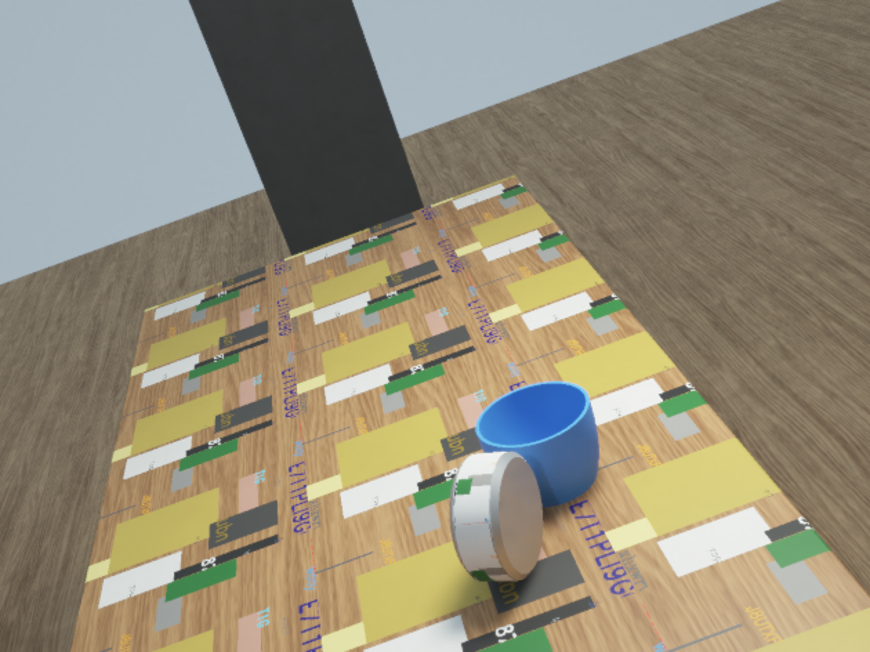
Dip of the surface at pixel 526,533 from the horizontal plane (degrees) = 90°
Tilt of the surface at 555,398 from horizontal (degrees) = 88°
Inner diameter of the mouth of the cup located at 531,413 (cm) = 8 cm
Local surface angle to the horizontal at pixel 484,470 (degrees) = 7°
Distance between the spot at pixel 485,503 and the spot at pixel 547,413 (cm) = 17 cm
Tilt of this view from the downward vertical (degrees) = 66°
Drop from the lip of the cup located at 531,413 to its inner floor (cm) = 6 cm
